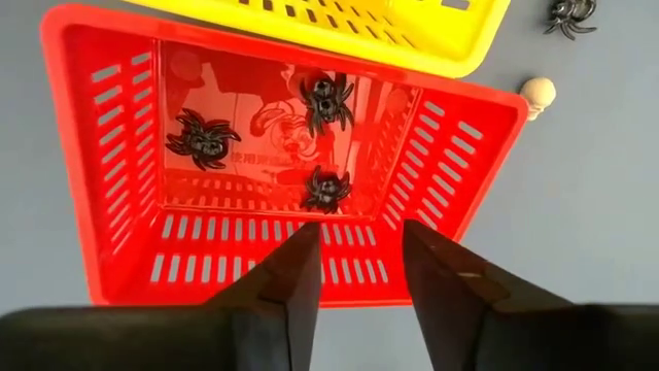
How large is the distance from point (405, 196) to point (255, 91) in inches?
3.81

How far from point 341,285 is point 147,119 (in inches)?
4.68

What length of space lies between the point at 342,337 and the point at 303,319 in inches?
8.74

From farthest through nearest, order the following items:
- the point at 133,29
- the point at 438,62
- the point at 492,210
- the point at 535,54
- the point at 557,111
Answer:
the point at 492,210 > the point at 557,111 > the point at 535,54 > the point at 438,62 > the point at 133,29

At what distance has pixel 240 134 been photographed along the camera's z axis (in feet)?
0.542

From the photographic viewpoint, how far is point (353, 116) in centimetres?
17.2

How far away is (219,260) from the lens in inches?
6.45

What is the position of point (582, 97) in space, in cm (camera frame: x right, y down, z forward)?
(15.2, -5.2, 19.7)

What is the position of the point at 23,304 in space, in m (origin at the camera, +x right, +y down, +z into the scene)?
(-0.181, 0.071, 0.196)

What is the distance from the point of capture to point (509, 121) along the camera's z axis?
5.04 inches

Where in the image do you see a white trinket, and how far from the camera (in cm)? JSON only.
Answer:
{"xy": [536, 93], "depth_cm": 17.8}

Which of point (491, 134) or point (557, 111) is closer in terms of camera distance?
point (491, 134)

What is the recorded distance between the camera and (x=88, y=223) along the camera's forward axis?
11.1 cm

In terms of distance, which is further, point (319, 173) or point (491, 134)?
point (319, 173)

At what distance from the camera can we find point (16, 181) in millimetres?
159

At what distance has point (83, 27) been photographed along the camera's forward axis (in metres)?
0.084

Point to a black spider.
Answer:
(571, 12)

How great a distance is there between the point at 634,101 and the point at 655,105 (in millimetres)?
18

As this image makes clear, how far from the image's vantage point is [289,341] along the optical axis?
0.063 m

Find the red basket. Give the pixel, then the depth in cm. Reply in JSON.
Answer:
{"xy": [123, 206], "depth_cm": 13.3}
